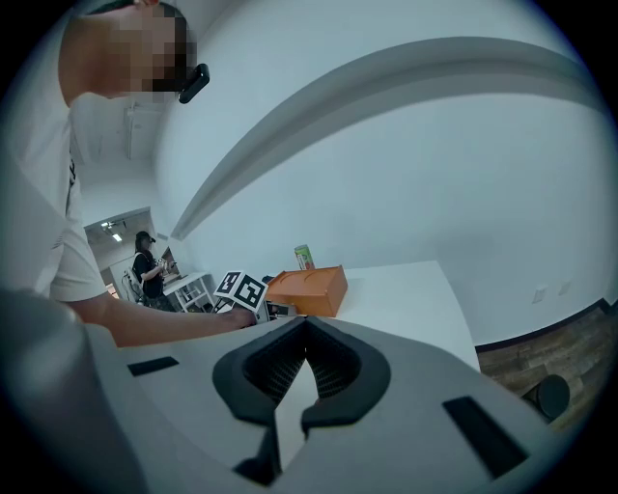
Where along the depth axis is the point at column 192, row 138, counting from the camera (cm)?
Approximately 79.2 centimetres.
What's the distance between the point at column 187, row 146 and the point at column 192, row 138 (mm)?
Approximately 118 millimetres.
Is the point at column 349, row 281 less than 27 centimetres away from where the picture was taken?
No.
